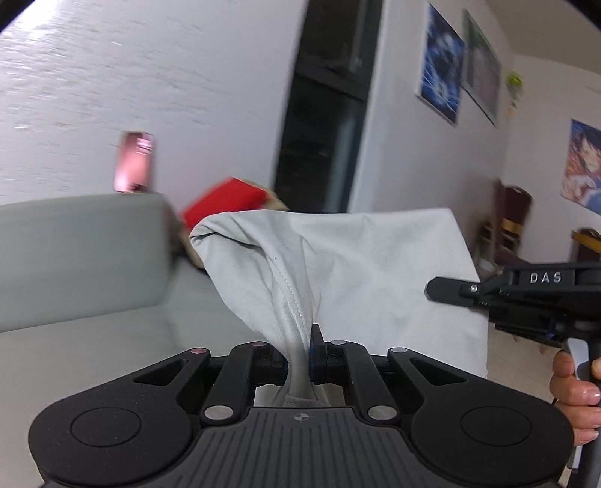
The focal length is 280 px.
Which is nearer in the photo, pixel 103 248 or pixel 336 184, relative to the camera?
pixel 103 248

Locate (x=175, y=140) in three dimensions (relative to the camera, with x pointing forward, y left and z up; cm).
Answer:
(62.7, 33.4, 32.2)

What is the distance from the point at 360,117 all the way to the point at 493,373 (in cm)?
126.6

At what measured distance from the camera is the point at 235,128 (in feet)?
2.326

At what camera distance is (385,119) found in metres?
1.064

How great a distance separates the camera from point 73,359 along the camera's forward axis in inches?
13.54

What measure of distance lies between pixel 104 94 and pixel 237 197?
0.459 metres

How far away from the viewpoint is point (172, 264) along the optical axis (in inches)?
25.09

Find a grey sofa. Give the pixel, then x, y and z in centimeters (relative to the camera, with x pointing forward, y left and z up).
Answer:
(86,258), at (47.5, 47.0, 1.1)

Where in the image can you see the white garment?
[357,270]

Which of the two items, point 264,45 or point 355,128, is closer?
point 264,45

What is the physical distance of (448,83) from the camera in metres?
1.238

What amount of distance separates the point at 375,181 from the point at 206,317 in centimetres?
93.1

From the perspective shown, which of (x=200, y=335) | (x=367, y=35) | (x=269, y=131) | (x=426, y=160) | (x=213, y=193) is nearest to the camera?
(x=200, y=335)

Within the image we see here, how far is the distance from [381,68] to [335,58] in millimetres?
238

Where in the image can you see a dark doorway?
[322, 112]

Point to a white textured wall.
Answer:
(150,75)

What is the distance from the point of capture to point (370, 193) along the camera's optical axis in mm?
1144

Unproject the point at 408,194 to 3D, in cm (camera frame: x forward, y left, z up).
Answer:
(131.2, -53.0, 35.1)

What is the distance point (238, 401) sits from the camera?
6.5 cm

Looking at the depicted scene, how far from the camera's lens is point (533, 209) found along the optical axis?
1.949 meters
